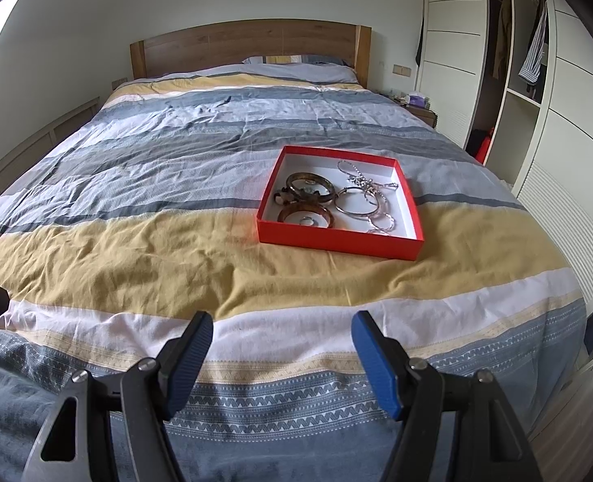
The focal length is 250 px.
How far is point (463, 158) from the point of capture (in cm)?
57.6

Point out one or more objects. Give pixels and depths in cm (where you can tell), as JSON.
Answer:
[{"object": "shallow red box", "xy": [339, 245], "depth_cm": 29.4}, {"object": "bed", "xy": [164, 259], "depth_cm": 26.8}, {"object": "wooden headboard", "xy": [246, 45], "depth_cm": 139.5}, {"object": "white wardrobe", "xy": [530, 76]}, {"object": "silver chain", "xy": [362, 178]}]

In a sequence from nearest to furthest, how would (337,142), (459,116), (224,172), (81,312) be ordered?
(81,312) → (224,172) → (337,142) → (459,116)

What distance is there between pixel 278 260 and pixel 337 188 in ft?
0.587

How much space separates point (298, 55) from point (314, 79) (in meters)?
0.338

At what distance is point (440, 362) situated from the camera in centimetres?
18.6

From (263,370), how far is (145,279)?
0.166 metres

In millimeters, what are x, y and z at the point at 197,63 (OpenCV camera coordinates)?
(-723, -1352, 1425)

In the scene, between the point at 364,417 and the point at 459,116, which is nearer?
the point at 364,417

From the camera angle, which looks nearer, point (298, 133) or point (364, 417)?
point (364, 417)

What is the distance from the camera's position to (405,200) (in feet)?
1.160

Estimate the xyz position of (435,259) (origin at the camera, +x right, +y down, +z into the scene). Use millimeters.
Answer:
(182, 23, 290)

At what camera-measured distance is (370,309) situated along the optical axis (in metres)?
0.224

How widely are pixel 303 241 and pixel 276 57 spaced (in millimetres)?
1758

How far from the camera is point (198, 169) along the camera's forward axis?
0.438 m

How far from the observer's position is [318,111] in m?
0.784

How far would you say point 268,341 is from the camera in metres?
0.206

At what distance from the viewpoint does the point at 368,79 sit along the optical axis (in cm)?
168.8
